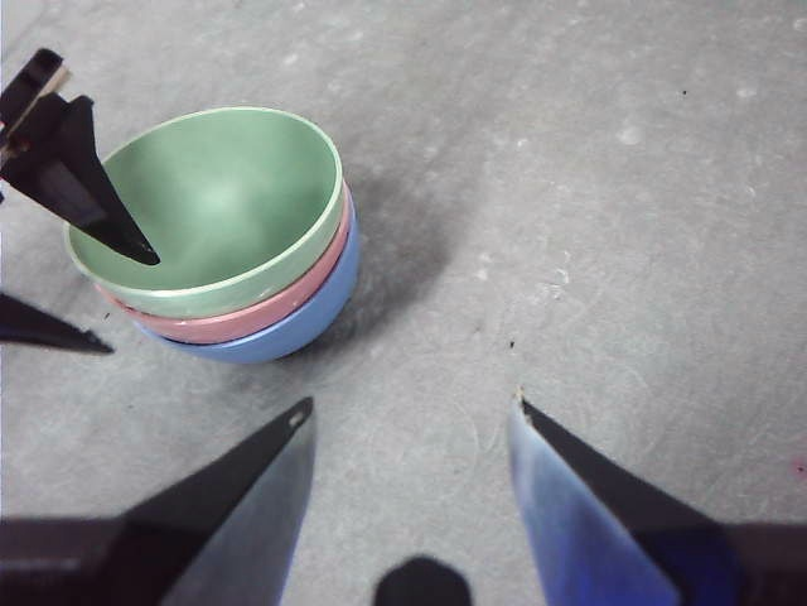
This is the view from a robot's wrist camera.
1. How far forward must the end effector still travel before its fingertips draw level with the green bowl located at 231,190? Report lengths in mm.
270
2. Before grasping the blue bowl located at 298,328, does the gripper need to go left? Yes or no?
yes
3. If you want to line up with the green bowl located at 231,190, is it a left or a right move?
left
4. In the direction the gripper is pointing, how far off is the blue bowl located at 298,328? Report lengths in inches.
6.9
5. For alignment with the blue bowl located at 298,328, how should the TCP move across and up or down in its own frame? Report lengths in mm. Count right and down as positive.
[-64, 57]
